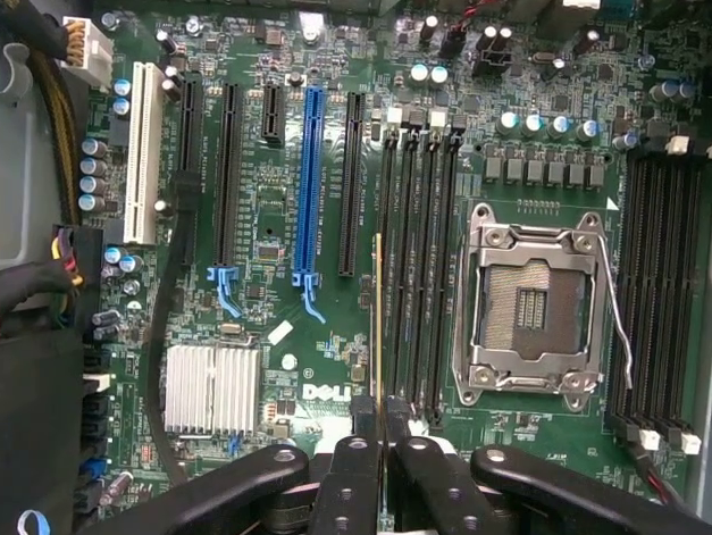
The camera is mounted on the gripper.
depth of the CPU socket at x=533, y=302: 23 cm
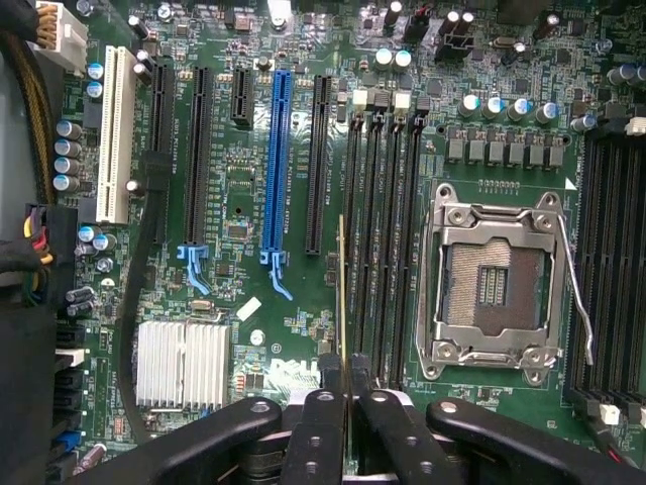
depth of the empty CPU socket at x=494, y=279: 21 cm
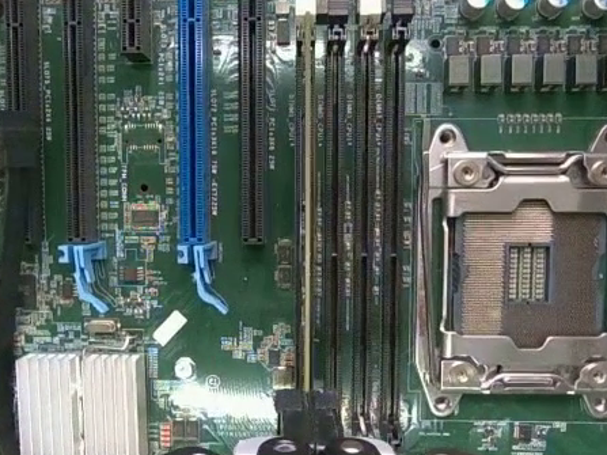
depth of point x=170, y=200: 19 cm
